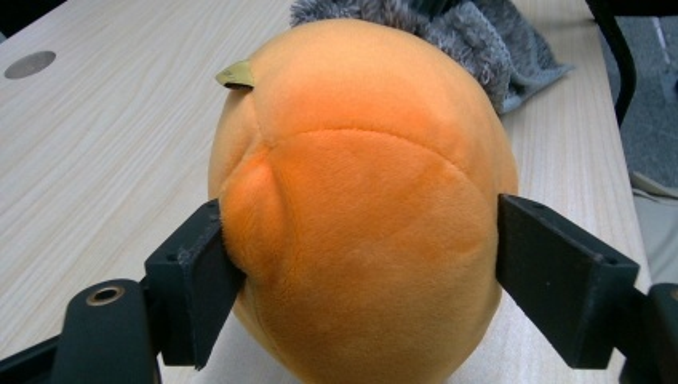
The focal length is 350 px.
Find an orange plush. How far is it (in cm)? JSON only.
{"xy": [363, 165], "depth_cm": 6.9}
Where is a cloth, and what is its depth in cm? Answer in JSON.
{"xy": [482, 32], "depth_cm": 15.5}
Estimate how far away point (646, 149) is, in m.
0.967
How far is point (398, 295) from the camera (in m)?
0.071
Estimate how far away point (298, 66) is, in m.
0.077
